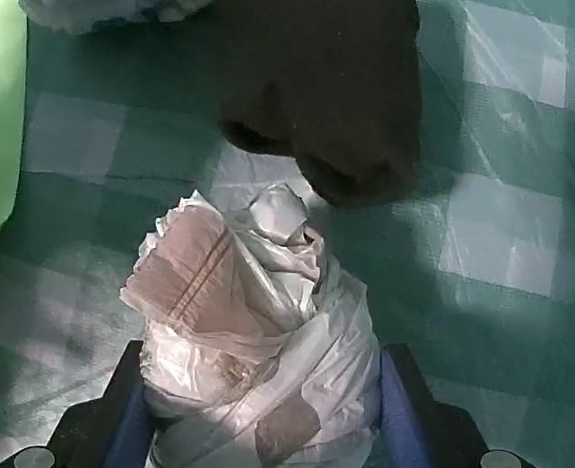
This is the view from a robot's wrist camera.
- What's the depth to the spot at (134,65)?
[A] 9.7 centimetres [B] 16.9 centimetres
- B
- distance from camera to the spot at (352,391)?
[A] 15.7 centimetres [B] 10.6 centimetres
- B
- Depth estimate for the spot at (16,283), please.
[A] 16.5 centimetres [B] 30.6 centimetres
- A
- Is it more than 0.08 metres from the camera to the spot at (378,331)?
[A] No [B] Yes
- B
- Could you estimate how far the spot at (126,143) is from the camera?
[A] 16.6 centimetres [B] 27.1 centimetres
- A
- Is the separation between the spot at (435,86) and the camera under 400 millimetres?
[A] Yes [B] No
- A
